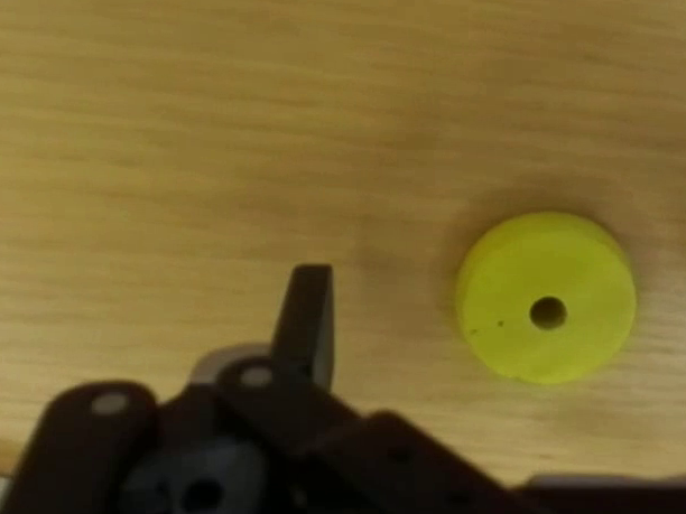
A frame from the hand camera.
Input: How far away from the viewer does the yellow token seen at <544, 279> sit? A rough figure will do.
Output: The yellow token seen at <544, 279> sits about 16cm away.
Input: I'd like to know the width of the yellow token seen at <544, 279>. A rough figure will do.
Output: Approximately 4cm.
